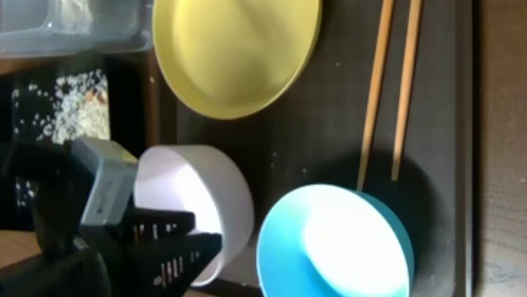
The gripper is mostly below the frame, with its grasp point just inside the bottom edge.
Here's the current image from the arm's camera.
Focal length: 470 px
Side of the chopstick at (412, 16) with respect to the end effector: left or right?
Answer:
right
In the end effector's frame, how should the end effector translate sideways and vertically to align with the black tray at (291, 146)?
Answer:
29 mm left, 113 mm down
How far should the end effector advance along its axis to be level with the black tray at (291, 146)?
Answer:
approximately 271 mm
